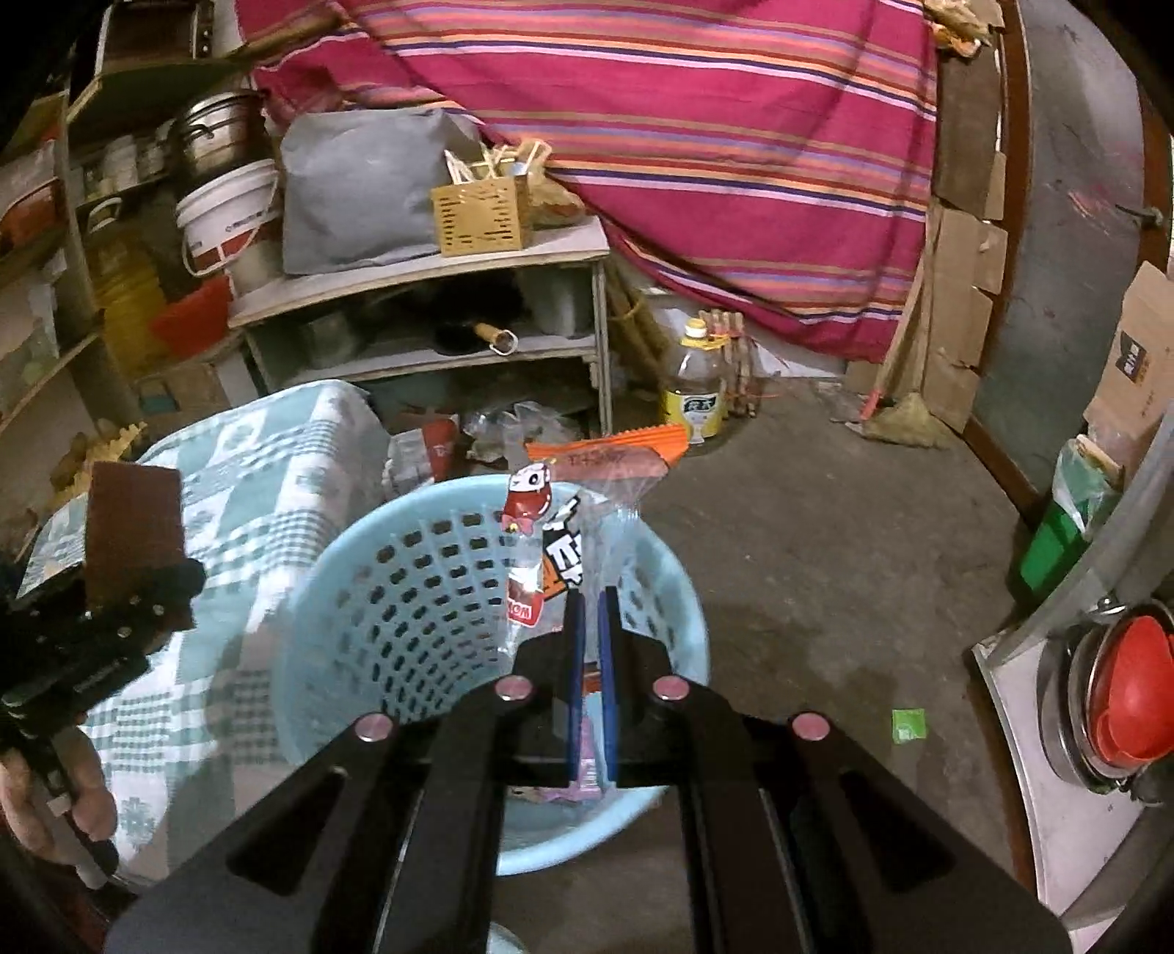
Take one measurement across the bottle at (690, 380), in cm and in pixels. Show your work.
Physical span ~ 15.6 cm
Edges: (662, 380), (725, 381)
Span in the image = sqrt((725 - 662)**2 + (381 - 380)**2) = 63 px
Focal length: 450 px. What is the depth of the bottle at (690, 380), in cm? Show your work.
Distance from the camera = focal length * physical span / span in the image = 450 * 15.6 / 63 = 111.4 cm
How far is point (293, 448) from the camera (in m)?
0.407
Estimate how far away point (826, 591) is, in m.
0.819
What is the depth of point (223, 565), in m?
0.293
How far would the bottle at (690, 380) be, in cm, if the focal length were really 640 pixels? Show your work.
Distance from the camera = focal length * physical span / span in the image = 640 * 15.6 / 63 = 158.5 cm
